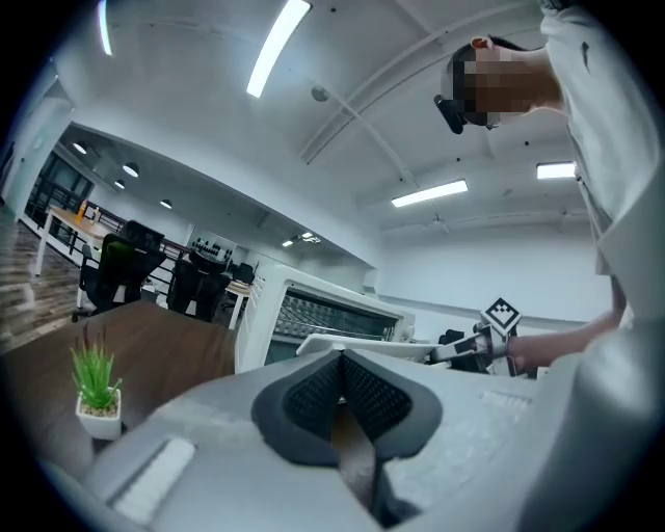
<question>What is the Euclidean distance between pixel (475,206) and pixel (277,335)? Answer in m.</question>
<answer>3.36</answer>
<question>how far away is pixel (277,335) from the camera in this shot
Answer in m.</question>
<answer>0.45</answer>
<question>Pixel (283,283) or pixel (196,191): which one is nearer the camera?</question>
<answer>pixel (283,283)</answer>
<question>Report the depth value at pixel (380,147). Answer in m.</question>
<answer>2.05</answer>
<question>Next: pixel (315,269) or pixel (475,206), which is closer to the camera?</question>
<answer>pixel (475,206)</answer>
<question>Pixel (371,225) is how far from the camera? Answer in m.</question>
<answer>3.68</answer>
